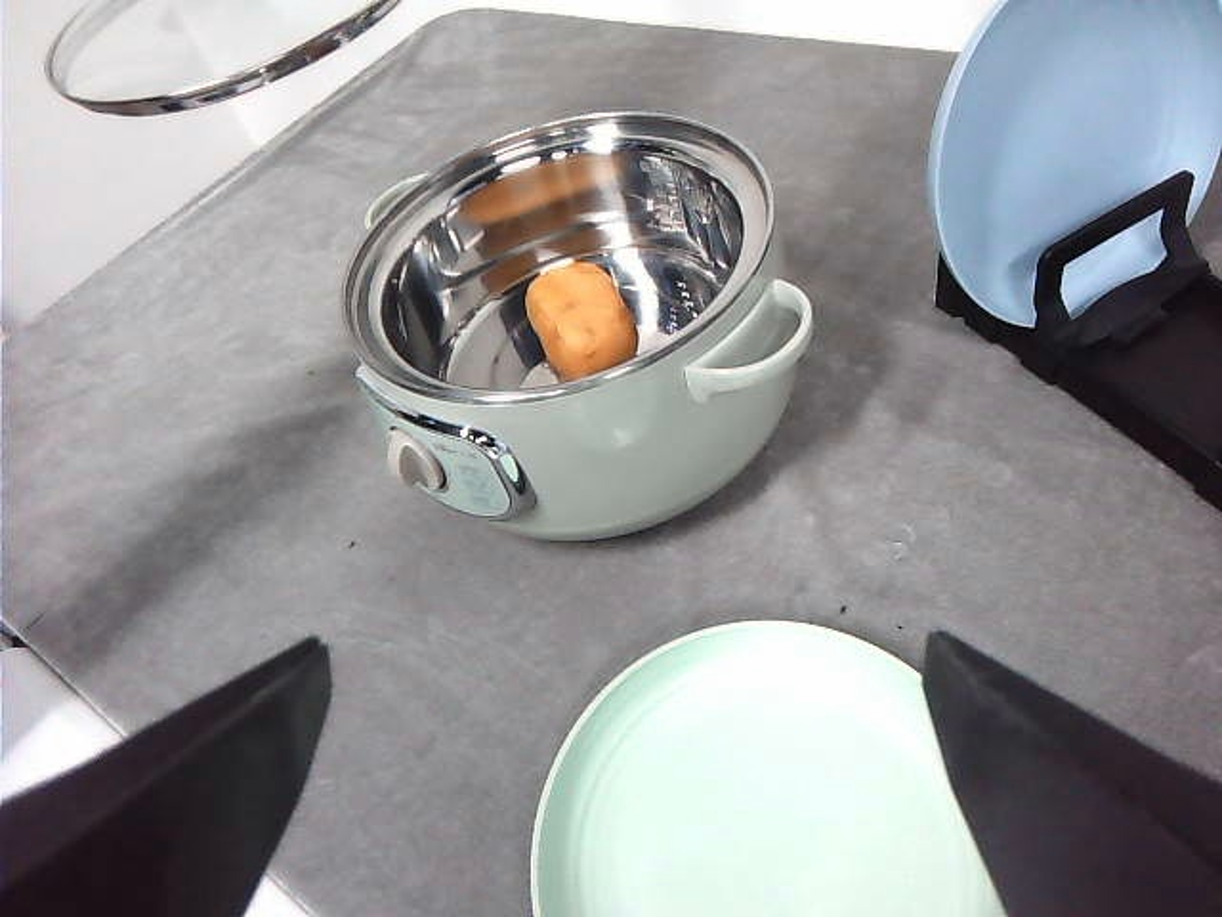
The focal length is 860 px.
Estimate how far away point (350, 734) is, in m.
0.46
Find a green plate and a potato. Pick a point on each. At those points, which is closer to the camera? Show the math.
Green plate: at (764, 784), depth ~ 38.6 cm
Potato: at (583, 318), depth ~ 47.9 cm
Comparison: 38.6 < 47.9
Answer: green plate
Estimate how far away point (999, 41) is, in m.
0.43
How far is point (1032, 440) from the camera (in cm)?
48.0
